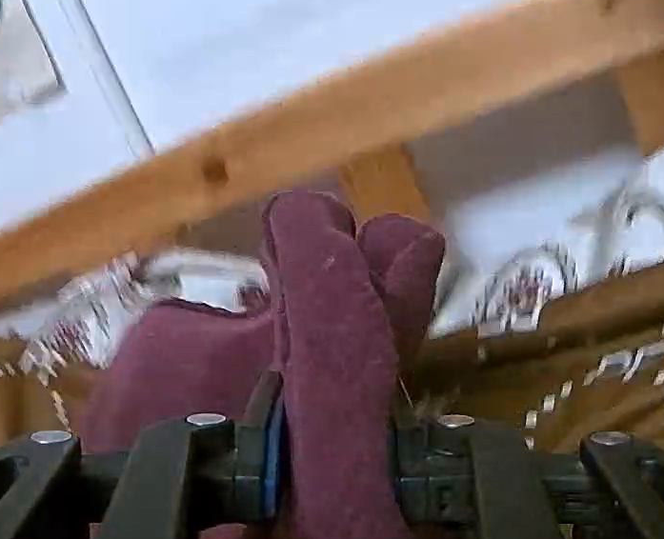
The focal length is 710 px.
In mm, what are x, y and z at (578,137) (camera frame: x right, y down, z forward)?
(158, -83, 430)

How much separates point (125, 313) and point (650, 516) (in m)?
0.47

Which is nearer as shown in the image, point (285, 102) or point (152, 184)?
point (285, 102)

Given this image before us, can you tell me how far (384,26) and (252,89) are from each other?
4.50 inches

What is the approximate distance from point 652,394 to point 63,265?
48.1 cm

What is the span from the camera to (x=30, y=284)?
1.953 feet

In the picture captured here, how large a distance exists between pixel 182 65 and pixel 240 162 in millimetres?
114

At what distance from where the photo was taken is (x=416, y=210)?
0.46 meters

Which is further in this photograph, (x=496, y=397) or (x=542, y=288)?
(x=542, y=288)

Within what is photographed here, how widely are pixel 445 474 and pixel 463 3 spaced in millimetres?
417

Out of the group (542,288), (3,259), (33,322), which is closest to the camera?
(542,288)

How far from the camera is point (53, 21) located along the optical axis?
54.7cm

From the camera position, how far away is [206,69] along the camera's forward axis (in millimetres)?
530

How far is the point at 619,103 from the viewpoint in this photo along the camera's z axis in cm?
41.0

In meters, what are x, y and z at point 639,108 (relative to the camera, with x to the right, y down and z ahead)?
(0.183, -0.094, 0.388)

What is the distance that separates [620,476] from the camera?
79 mm

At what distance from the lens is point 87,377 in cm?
45.7

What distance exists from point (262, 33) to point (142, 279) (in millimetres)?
204

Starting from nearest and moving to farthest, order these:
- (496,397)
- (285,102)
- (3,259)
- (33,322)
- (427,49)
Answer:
(496,397), (427,49), (285,102), (33,322), (3,259)

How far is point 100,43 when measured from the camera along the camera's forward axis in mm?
545

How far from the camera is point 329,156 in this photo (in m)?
0.46

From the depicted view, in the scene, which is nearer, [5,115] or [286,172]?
[286,172]

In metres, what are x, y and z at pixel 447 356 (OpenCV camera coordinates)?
(0.053, 0.041, 0.328)
